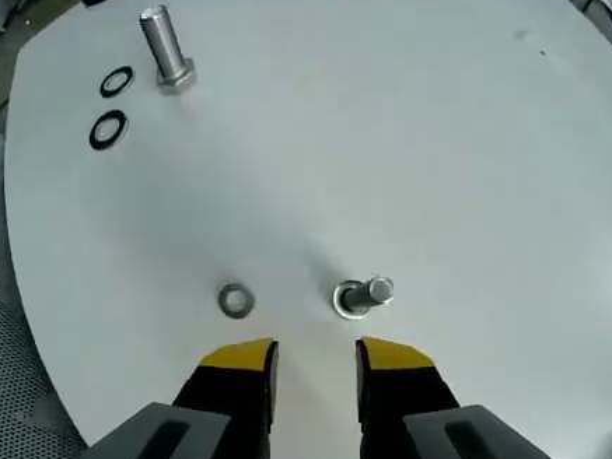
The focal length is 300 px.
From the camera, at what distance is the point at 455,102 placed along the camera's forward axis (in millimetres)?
192

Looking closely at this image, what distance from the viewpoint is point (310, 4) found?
0.728 ft

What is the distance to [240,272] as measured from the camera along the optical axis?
150 millimetres

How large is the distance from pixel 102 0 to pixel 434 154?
449 millimetres

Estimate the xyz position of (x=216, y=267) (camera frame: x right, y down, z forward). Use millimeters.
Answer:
(-47, 20, 150)

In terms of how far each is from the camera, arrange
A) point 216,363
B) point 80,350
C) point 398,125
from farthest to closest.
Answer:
1. point 398,125
2. point 80,350
3. point 216,363

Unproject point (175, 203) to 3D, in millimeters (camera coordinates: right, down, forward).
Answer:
(-75, -14, 159)

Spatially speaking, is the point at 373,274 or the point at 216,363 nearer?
the point at 216,363

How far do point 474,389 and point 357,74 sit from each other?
0.223m

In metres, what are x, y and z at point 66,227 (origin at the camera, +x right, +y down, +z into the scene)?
(-0.160, 0.002, 0.152)

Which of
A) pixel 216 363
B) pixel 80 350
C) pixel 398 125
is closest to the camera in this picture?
pixel 216 363

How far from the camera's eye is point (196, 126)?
175 millimetres

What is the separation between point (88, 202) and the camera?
0.517ft

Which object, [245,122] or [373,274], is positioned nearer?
[373,274]

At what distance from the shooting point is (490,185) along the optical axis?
17.2cm

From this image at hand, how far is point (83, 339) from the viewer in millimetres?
132

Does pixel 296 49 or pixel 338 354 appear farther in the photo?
pixel 296 49

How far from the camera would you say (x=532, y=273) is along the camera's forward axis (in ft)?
0.508

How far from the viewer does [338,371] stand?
13.7 cm

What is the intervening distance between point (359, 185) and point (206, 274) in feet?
0.320

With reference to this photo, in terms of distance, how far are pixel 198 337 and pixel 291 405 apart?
58 millimetres

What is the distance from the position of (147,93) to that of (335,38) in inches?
6.13
